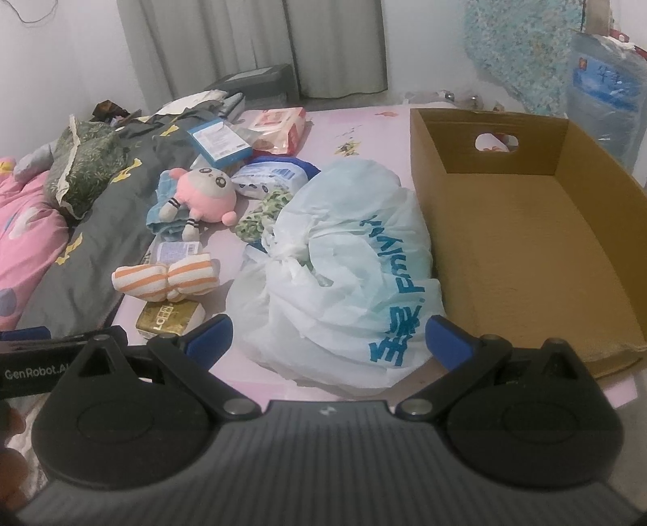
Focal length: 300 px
Depth estimate for the point at (488, 242), please.
~33.7 centimeters
In this picture, how far from the camera is the point at (229, 55)?
~206.7 centimeters
In terms of distance from the camera, does the point at (83, 221) exceed the point at (94, 218)?
Yes
Compute the depth of the point at (515, 103) in camera coordinates.
~126.1 centimeters
Depth of the point at (300, 182) from the viewer?
~43.8 centimeters
